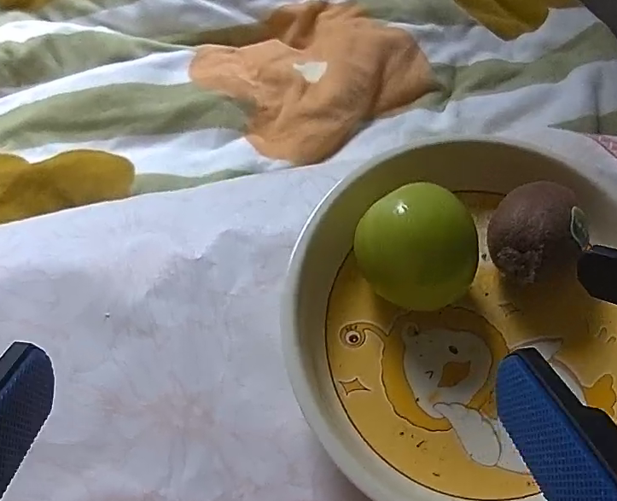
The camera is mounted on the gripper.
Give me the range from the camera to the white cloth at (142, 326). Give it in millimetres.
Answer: 243 mm
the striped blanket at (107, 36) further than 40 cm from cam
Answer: Yes
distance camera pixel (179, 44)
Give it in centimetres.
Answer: 62.1 cm
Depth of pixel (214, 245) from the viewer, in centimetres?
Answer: 26.8 cm
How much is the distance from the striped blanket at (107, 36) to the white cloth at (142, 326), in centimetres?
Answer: 51.9 cm
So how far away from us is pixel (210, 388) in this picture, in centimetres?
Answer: 22.9 cm
